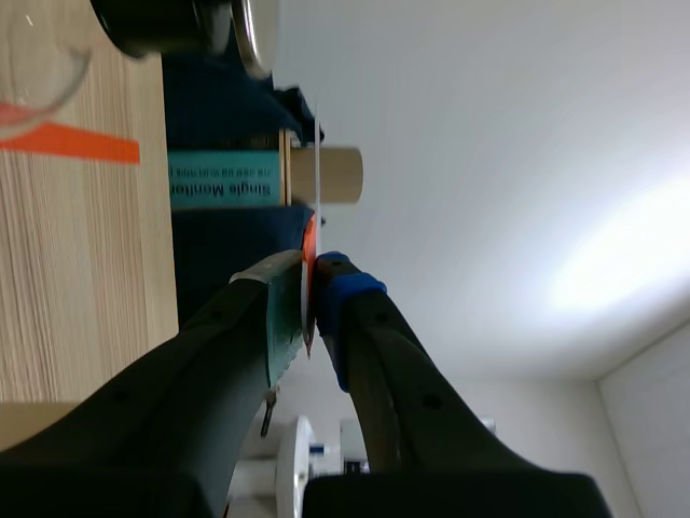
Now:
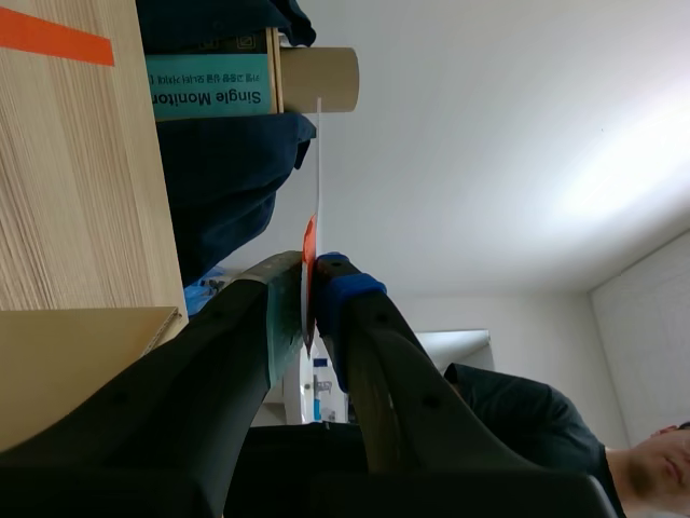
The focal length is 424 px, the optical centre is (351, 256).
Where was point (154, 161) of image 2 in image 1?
[166, 247]
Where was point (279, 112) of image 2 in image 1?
[287, 204]
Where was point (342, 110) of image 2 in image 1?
[346, 202]
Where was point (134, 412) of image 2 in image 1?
on the gripper
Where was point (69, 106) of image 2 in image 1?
[95, 201]
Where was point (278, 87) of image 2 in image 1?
[287, 181]
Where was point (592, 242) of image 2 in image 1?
[595, 328]
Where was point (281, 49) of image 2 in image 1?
[292, 148]
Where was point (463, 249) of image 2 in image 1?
[465, 333]
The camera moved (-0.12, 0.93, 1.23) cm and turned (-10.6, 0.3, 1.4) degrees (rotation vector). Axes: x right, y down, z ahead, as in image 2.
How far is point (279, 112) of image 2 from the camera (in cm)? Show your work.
In image 1: (287, 204)
Lens distortion: small
Corrected for the turn = (287, 204) rotated by (10.6, -0.3, -1.4) degrees = (280, 123)
Shift in y = 123 - 112 = 11 px
Pixels from centre = 123 - 256 = -133 px
Depth = (focal length * move down - pixels from centre * move ahead) / shift = (424 * 0.93 - (-133) * 1.23) / 11 = (394.32 - (-163.59)) / 11 = 557.91 / 11 = 50.7 cm
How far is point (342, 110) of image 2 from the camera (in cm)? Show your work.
In image 1: (346, 202)
Lens distortion: small
Corrected for the turn = (346, 202) rotated by (10.6, -0.3, -1.4) degrees = (341, 120)
Shift in y = 120 - 110 = 10 px
Pixels from centre = 120 - 256 = -136 px
Depth = (focal length * move down - pixels from centre * move ahead) / shift = (424 * 0.93 - (-136) * 1.23) / 10 = (394.32 - (-167.28)) / 10 = 561.6 / 10 = 56.2 cm
